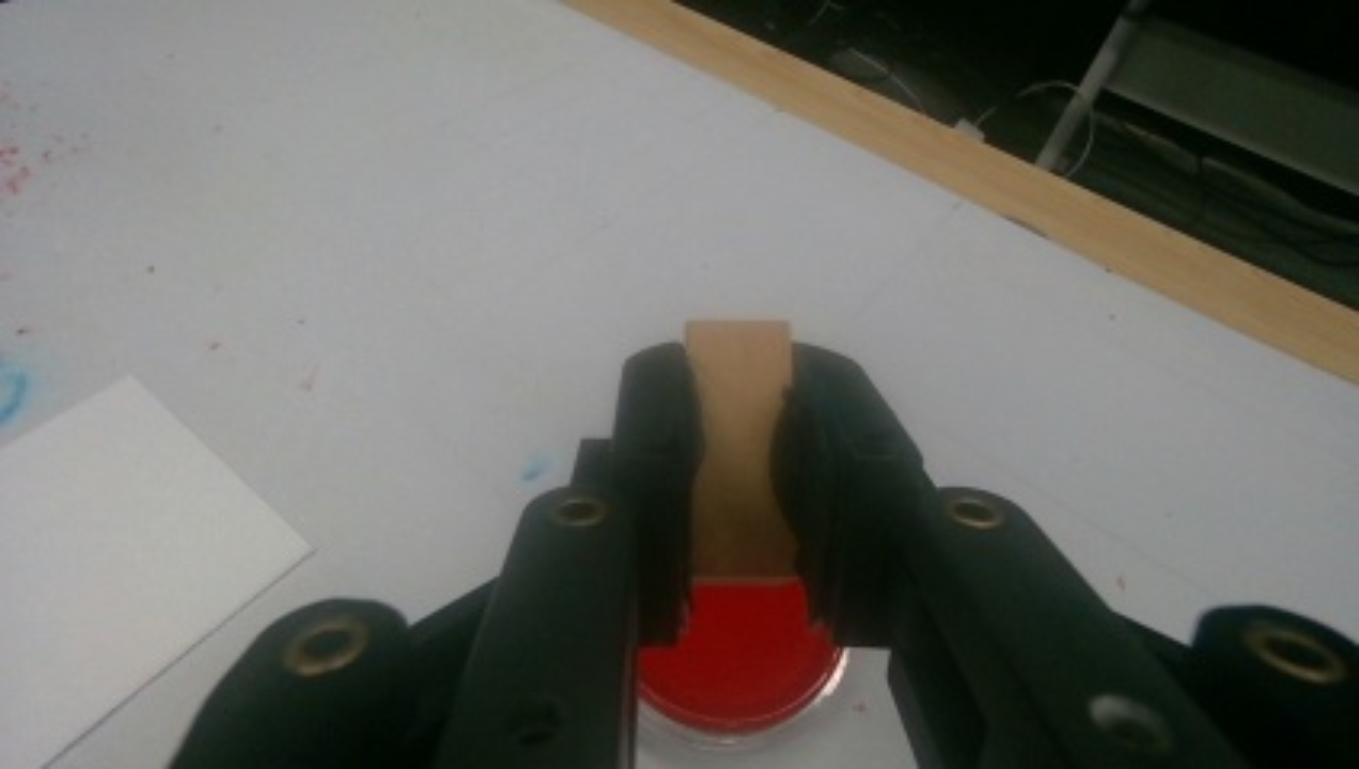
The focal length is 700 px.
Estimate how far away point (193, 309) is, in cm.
27.9
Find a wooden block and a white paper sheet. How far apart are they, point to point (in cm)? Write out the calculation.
Wooden block: pixel (738, 347), depth: about 10.3 cm
White paper sheet: pixel (142, 539), depth: about 21.8 cm
Difference in the image plane: about 18.6 cm
Depth difference = 21.8 - 10.3 = 11.5 cm
Distance = sqrt(difference in the image plane^2 + depth difference^2) = sqrt(18.6^2 + 11.5^2) = 21.9 cm
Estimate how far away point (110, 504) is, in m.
0.225
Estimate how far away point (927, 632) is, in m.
0.067
